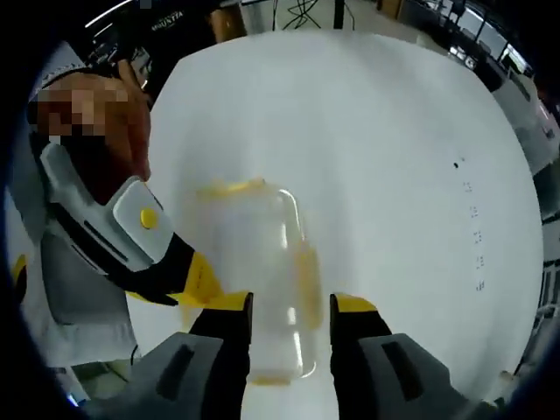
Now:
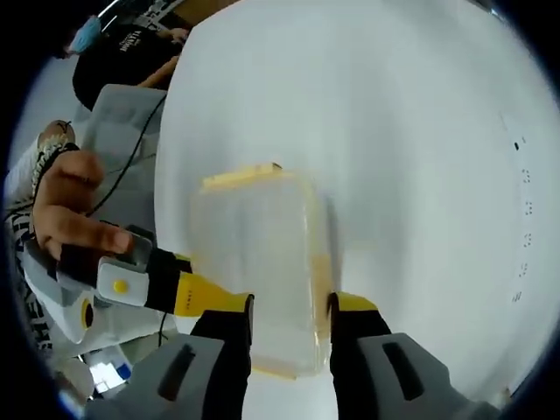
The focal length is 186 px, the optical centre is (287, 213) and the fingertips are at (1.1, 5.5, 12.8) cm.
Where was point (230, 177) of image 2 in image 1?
[223, 186]
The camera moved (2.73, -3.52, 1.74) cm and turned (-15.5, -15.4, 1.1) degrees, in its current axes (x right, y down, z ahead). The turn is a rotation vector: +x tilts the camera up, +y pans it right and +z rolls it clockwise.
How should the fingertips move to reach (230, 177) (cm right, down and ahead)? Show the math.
Same point in image 1: (223, 186)
Lens distortion: small
Corrected for the turn = (223, 186) rotated by (15.5, 15.4, -1.1) degrees = (272, 135)
Parallax in x = 272 - 230 = 42 px
Pixels from centre = 272 - 287 = -15 px
Depth = (focal length · move right - pixels from centre · move ahead) / parallax = (186 · 2.73 - (-15) · 1.74) / 42 = (507.78 - (-26.1)) / 42 = 533.88 / 42 = 12.7 cm
Right of the camera ≈ -4.1 cm
Down from the camera ≈ -2.6 cm
Offset = (right, down, depth) - fingertips = (-4.1, -2.6, 12.7) - (1.1, 5.5, 12.8) = (-5.2, -8.1, -0.1) cm
Between the fingers? no
